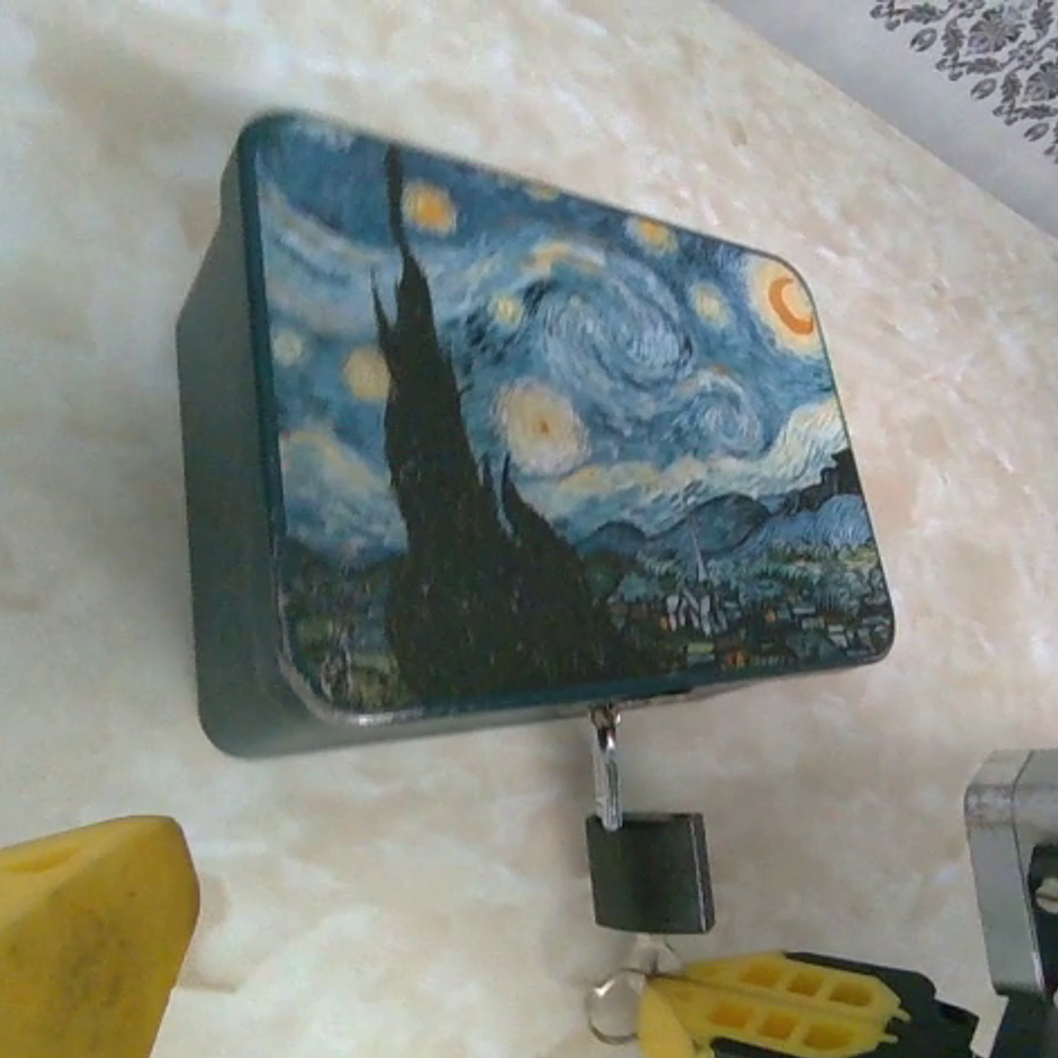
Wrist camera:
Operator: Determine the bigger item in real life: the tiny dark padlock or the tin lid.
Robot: the tin lid
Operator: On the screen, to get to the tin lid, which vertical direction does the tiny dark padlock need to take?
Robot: up
